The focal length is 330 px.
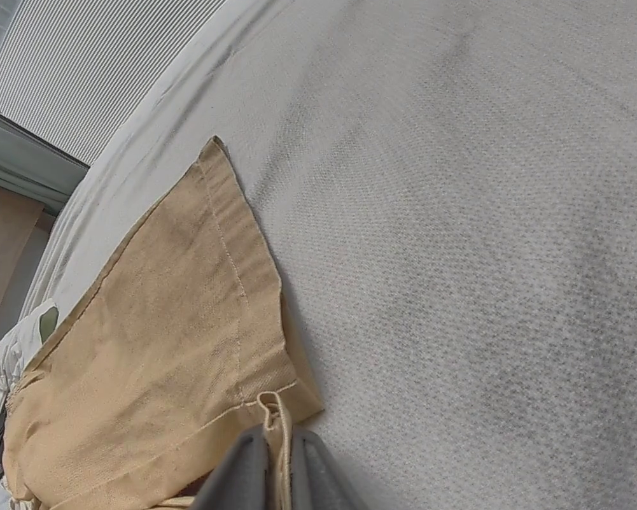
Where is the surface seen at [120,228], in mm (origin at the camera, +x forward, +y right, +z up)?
(354, -238, 32)

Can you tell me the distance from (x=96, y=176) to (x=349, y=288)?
3.200 ft

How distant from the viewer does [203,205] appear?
8.18 inches

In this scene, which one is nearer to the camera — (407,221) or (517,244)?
(517,244)

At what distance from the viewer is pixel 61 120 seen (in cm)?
100.6

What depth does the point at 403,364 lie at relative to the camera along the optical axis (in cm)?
9.2

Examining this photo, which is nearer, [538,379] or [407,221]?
[538,379]

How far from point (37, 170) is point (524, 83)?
1519 millimetres

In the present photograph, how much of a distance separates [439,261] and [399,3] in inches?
7.23

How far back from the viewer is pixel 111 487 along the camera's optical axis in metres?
0.105

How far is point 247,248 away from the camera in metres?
0.152

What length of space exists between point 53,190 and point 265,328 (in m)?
1.491

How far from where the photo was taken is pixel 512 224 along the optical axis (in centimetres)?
8.9

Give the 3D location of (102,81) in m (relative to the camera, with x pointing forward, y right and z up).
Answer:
(0.966, -0.772, 0.646)

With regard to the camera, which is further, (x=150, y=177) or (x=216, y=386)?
(x=150, y=177)

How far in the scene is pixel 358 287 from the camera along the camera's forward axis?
11.3cm

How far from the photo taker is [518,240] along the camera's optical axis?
86mm

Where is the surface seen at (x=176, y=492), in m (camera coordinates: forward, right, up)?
(0.096, -0.049, -0.087)

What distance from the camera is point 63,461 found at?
119 mm

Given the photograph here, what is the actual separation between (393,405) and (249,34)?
0.428 meters

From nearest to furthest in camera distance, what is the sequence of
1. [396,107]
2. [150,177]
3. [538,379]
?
[538,379]
[396,107]
[150,177]

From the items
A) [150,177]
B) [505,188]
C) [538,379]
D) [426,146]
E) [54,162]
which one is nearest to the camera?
[538,379]

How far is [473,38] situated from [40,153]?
4.802ft
